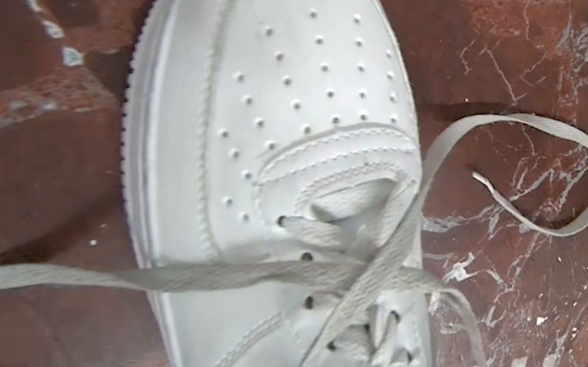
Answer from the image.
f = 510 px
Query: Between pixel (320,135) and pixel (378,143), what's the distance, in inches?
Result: around 0.7 in
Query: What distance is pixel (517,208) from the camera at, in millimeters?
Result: around 268 mm
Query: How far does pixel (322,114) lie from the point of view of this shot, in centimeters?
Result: around 16.6 cm
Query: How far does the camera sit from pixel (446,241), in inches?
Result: around 10.2 in
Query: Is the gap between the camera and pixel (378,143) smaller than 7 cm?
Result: no
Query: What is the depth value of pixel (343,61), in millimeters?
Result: around 167 mm
